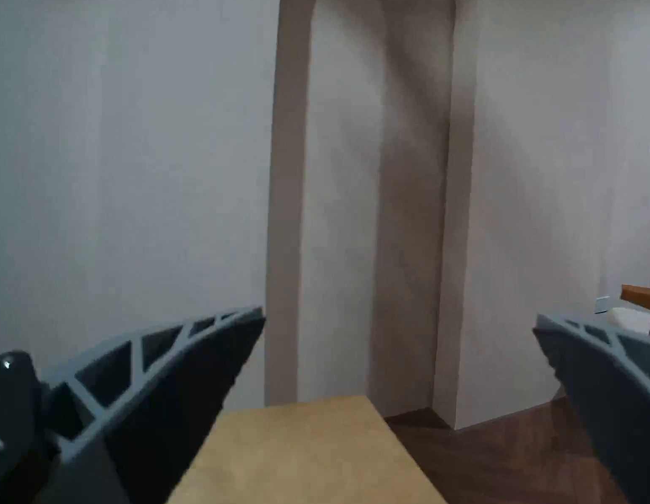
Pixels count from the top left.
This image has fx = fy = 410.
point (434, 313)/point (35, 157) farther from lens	Point (434, 313).
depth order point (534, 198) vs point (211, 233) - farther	Point (534, 198).
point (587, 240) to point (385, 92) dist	122cm.
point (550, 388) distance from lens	188cm.
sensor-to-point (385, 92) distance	159cm.
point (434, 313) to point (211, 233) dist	103cm.
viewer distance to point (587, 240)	180cm.
